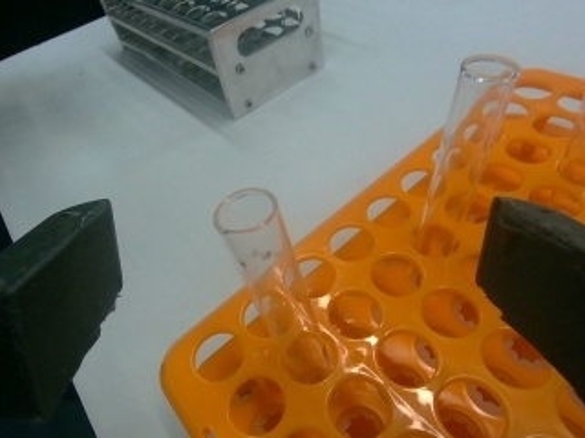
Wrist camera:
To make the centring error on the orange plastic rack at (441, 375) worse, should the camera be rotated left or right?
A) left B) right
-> A
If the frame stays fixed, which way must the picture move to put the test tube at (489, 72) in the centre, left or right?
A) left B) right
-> A
